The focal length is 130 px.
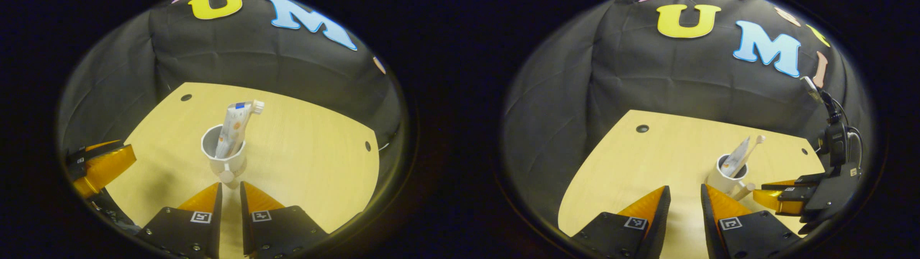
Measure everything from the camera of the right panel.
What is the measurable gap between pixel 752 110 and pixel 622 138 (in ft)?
2.331

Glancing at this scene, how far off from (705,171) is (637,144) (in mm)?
293

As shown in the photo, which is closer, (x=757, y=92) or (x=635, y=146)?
(x=635, y=146)

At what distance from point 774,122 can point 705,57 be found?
602 mm

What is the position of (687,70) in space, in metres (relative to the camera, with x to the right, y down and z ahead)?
(-0.011, -0.350, 0.581)

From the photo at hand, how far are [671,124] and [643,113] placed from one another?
195 mm

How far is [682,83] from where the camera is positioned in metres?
0.630

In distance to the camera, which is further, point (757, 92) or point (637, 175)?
point (757, 92)

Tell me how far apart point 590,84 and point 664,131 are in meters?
0.739

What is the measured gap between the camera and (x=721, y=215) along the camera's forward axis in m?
0.076

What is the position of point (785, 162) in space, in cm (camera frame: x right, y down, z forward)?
(46.2, 17.3, 44.3)

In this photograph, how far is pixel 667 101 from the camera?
0.702m

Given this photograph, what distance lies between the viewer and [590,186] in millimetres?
271

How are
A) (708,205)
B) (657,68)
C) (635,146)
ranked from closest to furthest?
(708,205) → (635,146) → (657,68)

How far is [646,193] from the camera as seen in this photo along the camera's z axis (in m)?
0.307

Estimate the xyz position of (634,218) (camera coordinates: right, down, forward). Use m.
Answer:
(-0.041, 0.076, 0.062)

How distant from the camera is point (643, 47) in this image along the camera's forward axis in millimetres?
509

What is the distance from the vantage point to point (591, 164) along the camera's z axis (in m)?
0.340

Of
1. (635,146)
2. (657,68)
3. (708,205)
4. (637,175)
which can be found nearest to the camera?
(708,205)

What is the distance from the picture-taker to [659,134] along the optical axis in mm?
531

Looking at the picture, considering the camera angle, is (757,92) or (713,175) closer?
(713,175)

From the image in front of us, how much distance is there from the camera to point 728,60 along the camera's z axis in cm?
51.5

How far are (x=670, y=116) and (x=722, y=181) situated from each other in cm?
48.8
